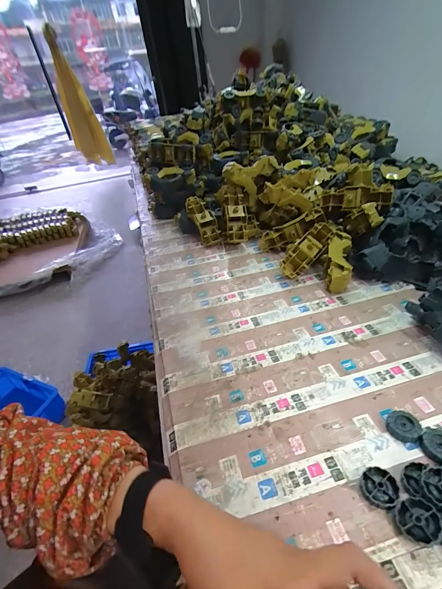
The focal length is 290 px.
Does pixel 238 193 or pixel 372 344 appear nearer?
pixel 372 344

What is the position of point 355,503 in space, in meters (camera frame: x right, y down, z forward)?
(0.149, 0.232, 0.324)

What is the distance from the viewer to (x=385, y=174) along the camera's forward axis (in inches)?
37.35

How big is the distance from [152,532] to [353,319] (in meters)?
0.47

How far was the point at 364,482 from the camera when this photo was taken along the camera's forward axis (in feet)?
1.10

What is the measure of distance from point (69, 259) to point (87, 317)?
0.58 m

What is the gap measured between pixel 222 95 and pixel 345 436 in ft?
3.84

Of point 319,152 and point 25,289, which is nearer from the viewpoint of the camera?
point 319,152

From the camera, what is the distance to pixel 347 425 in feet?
1.29

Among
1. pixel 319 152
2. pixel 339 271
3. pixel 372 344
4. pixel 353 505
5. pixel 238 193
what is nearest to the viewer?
pixel 353 505

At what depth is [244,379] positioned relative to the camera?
1.555 feet

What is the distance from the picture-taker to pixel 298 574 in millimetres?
202

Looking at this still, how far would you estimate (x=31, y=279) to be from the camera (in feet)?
7.27

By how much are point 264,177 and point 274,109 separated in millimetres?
442

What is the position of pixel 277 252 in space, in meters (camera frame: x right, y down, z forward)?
(0.155, -0.116, 0.811)

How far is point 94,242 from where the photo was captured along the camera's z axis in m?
2.64

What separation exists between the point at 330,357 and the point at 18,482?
436 mm

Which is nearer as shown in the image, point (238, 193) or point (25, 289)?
point (238, 193)

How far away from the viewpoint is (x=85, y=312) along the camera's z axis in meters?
2.06

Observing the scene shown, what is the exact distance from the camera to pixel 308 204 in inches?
31.12

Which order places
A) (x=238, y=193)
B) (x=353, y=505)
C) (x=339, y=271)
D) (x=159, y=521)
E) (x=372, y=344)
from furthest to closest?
(x=238, y=193) > (x=339, y=271) > (x=372, y=344) > (x=353, y=505) > (x=159, y=521)

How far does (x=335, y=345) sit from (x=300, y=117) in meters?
0.97

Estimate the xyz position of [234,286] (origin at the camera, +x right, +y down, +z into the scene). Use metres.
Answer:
(0.032, -0.019, 0.694)
